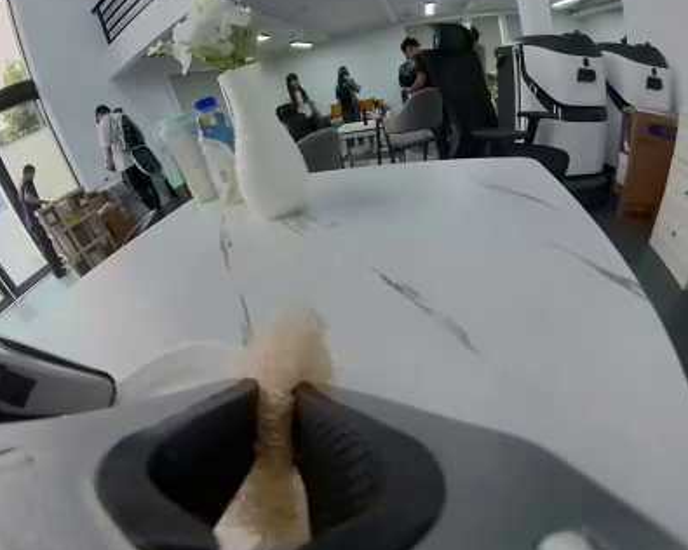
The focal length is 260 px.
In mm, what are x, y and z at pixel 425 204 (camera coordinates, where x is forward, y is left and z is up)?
(317, -101, 84)

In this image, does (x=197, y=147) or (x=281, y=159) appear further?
(x=197, y=147)

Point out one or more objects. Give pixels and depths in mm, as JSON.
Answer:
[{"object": "plate", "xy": [169, 375], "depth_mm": 156}, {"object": "sponge", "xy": [281, 364], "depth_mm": 100}]

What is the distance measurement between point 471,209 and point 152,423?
0.327 meters

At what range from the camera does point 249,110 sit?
27.2cm

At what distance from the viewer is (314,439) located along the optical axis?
91mm

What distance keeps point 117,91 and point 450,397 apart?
513.8 cm

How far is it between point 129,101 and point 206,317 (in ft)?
16.294

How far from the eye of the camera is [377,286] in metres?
0.217

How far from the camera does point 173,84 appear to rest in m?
3.359

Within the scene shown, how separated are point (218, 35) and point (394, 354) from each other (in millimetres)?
324

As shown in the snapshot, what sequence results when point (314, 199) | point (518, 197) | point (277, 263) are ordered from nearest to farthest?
point (277, 263) < point (518, 197) < point (314, 199)

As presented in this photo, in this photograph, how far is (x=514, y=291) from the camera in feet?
0.622

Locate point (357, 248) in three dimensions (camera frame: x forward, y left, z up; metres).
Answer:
(0.265, -0.014, 0.027)

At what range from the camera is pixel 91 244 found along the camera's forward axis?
1940 millimetres

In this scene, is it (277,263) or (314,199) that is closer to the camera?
(277,263)

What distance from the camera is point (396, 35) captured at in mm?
4207

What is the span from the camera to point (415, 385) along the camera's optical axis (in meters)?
0.147
